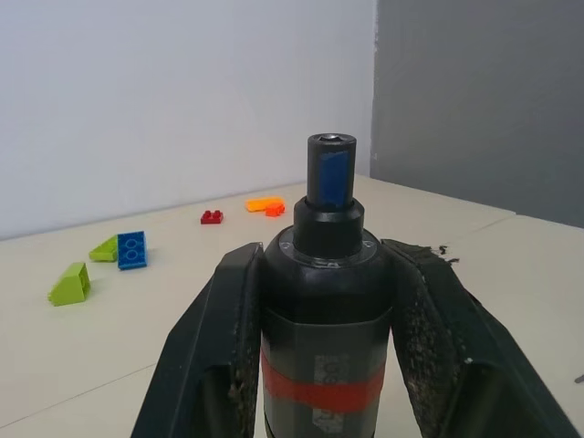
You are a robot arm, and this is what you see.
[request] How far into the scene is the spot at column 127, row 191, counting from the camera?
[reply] 60.3 centimetres.
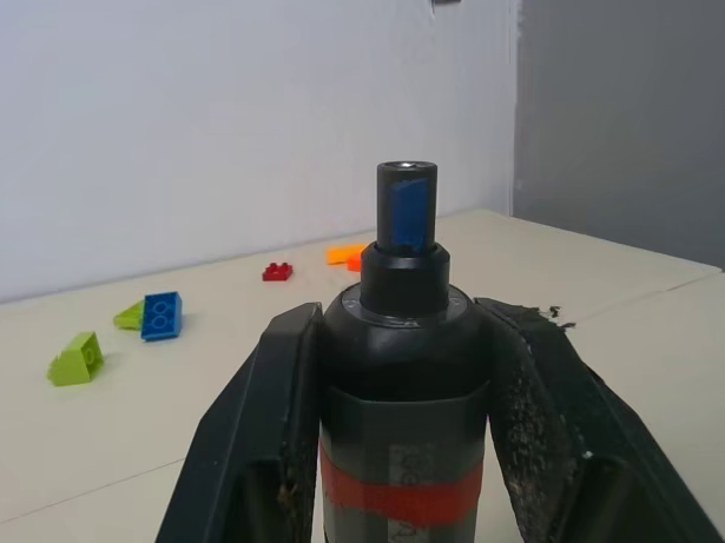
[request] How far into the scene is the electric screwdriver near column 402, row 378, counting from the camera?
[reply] 7.7 centimetres.
